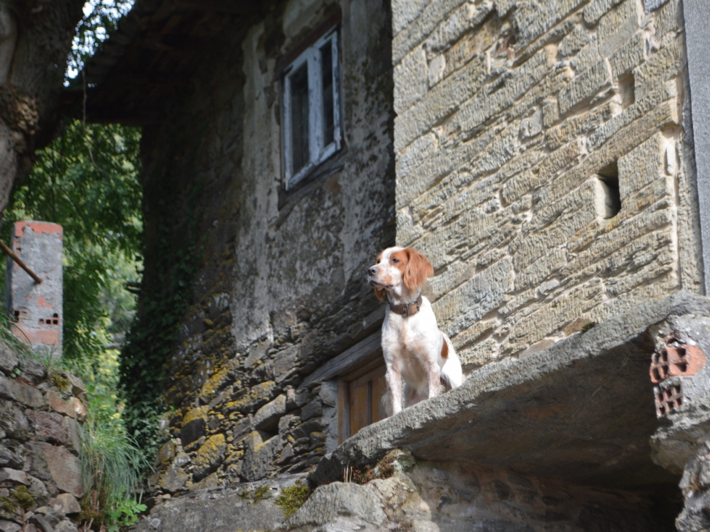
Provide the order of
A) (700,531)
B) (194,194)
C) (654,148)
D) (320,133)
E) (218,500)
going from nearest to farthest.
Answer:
1. (700,531)
2. (654,148)
3. (218,500)
4. (320,133)
5. (194,194)

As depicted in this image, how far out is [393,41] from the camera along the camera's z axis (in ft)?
18.3

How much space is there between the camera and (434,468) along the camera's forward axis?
4.17m

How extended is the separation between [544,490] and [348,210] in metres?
3.49

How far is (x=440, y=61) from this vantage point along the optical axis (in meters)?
5.30

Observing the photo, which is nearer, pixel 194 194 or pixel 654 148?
pixel 654 148

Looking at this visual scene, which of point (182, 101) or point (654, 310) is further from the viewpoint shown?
point (182, 101)

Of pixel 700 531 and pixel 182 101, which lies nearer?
pixel 700 531

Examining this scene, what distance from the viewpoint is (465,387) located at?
12.4ft

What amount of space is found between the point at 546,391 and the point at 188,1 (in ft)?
21.6

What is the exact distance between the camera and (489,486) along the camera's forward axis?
4.28 meters

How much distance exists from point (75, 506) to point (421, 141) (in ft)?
10.9

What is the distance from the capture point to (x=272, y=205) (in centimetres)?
841

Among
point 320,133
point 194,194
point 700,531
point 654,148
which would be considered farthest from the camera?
point 194,194

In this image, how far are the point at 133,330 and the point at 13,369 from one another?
11.3ft

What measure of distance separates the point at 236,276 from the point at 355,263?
1.73 meters

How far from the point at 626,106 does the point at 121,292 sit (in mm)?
13715

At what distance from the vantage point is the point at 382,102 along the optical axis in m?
7.33

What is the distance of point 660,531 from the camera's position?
4.55 metres

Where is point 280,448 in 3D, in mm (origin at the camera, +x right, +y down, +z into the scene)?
(-577, 1423, 7377)

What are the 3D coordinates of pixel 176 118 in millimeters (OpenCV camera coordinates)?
(-1937, -1603, 10293)

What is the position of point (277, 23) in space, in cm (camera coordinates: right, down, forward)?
(-72, -227, 884)

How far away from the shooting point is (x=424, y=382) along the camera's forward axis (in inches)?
175
